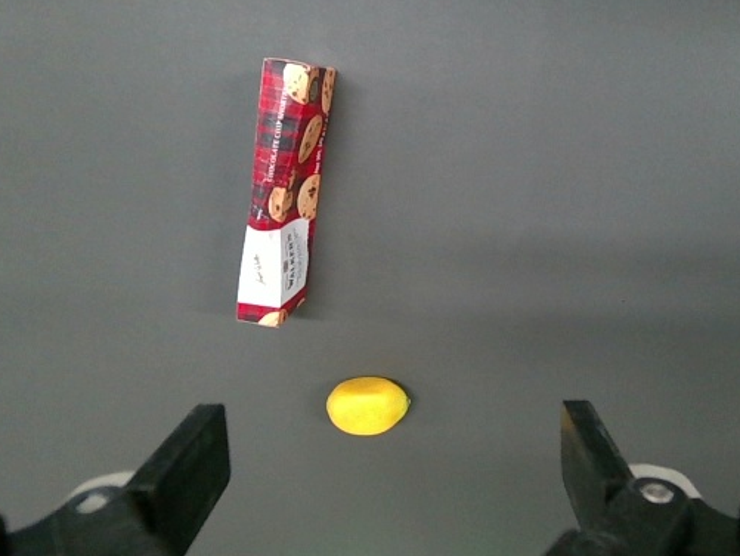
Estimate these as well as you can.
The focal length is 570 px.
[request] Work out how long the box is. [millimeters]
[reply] I'd say 225 mm.
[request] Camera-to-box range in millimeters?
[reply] Roughly 470 mm from the viewpoint.
